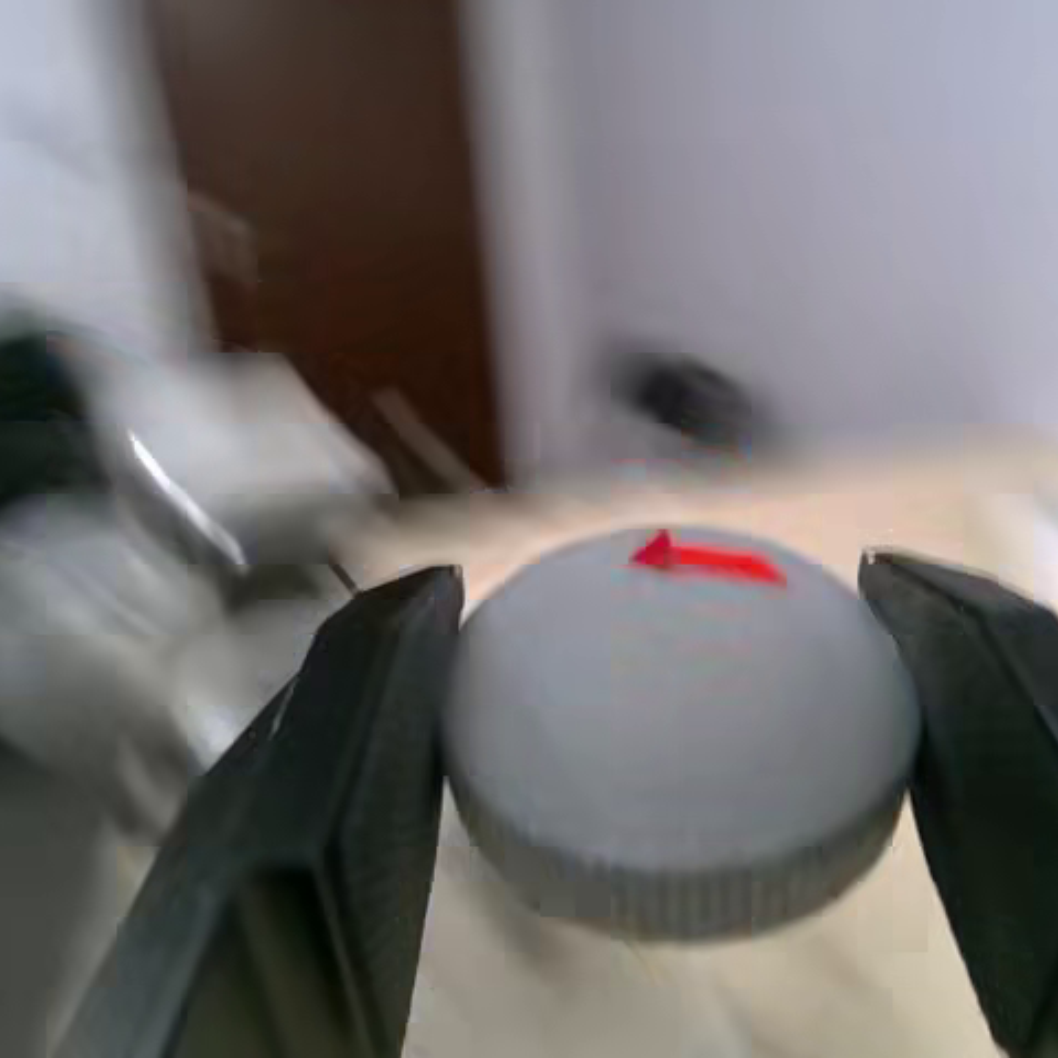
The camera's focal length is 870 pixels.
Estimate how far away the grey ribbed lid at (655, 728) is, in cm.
8.3
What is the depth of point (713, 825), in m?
0.07
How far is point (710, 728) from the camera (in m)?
0.08
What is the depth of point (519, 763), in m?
0.08
